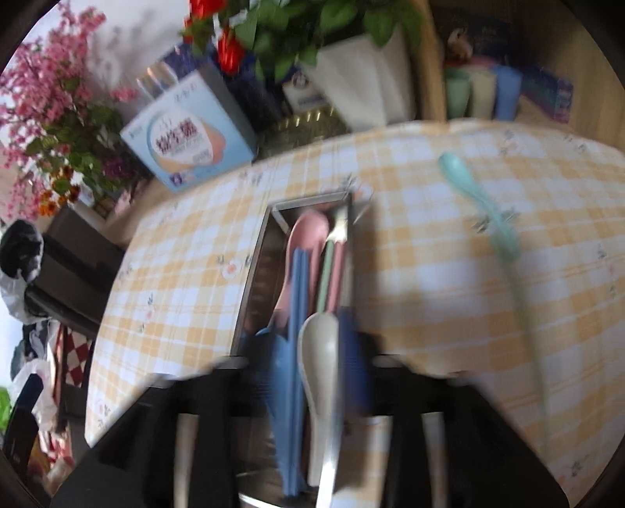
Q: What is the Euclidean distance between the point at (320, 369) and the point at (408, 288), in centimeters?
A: Roughly 10.2 cm
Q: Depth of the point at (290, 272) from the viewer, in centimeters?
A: Roughly 22.9 cm
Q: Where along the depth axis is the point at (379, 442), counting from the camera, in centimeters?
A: Roughly 13.9 cm
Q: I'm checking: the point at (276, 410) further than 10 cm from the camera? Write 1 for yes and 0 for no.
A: 1
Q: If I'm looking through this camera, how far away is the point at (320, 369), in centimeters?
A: Roughly 16.8 cm
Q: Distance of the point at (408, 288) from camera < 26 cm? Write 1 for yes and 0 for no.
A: 1
